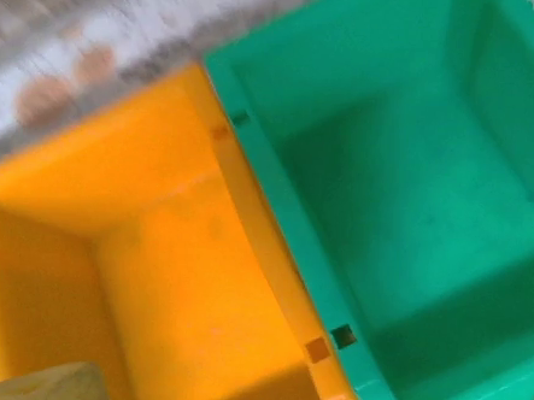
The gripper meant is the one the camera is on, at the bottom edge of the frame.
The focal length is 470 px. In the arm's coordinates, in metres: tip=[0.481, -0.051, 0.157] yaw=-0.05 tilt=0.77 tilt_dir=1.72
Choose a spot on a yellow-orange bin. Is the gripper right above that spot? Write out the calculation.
Yellow-orange bin: at (101, 247)
Where the gripper would land: (354, 370)
Gap right in the image ≈ -0.146 m
Gap up in the image ≈ 0.063 m
Image right, in the arm's axes = (cos(yaw), sin(yaw)) = (cos(-0.05), sin(-0.05)) = (0.999, -0.050)
Image up, in the arm's axes = (-sin(yaw), cos(yaw)) = (0.050, 0.999)
Move = gap right × image right + gap up × image up = -0.146 × (0.999, -0.050) + 0.063 × (0.050, 0.999) = (-0.143, 0.070) m
Goal = tip + move = (0.481, -0.051) + (-0.143, 0.070) = (0.338, 0.019) m
Length of the move = √((-0.143)² + 0.070²) = 0.159 m
Lined up (within 0.02 m)? 0.159 ≥ 0.02, so no
